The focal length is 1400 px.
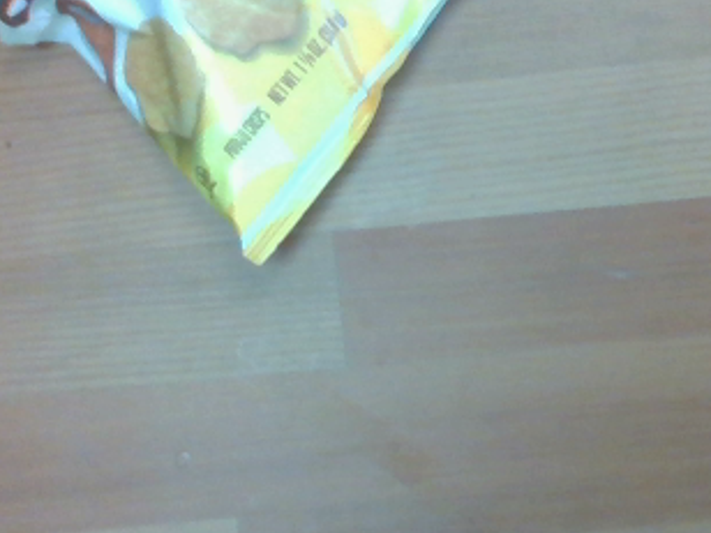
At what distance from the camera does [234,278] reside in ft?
1.47

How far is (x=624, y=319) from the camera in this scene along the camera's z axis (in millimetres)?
434

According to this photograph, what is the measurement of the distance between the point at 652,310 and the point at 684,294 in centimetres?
1.1

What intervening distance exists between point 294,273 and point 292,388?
0.04 metres

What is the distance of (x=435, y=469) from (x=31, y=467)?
0.13 metres

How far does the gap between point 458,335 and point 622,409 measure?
0.185 ft

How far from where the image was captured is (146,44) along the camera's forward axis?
17.10 inches

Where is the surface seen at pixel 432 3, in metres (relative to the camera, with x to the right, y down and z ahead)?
(0.024, -0.082, 0.438)

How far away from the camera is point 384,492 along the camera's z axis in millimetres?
439

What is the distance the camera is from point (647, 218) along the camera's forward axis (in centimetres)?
43.4

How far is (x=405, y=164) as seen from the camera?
444mm

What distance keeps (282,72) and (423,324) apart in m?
0.09

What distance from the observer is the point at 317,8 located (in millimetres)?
430

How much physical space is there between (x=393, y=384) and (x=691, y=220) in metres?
0.11

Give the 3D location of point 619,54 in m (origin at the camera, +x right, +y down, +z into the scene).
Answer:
(0.083, -0.067, 0.438)

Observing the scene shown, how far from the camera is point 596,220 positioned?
0.44m

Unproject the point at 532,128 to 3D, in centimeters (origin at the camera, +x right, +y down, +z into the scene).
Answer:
(5.6, -4.4, 44.0)

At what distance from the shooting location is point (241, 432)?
0.45 meters
